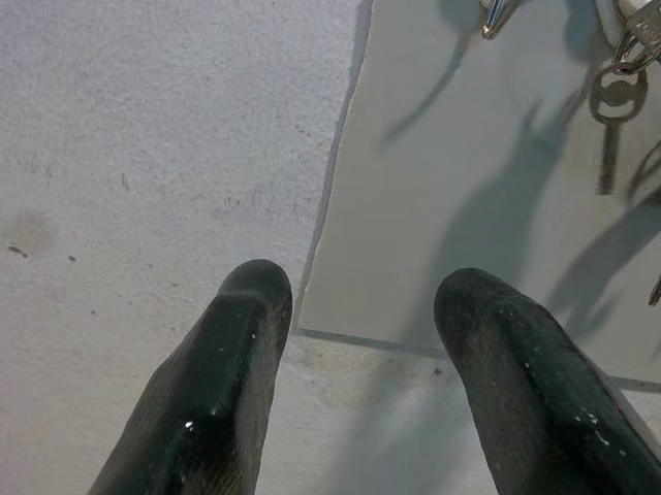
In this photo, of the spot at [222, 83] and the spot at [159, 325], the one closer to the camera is the spot at [222, 83].
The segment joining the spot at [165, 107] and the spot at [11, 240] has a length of eleven centimetres.
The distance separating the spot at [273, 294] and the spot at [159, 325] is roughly eighteen centimetres.
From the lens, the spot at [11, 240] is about twenty-two centimetres away.
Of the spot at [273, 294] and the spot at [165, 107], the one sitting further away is the spot at [165, 107].
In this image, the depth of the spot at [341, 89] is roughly nineteen centimetres.
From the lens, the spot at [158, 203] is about twenty-one centimetres away.
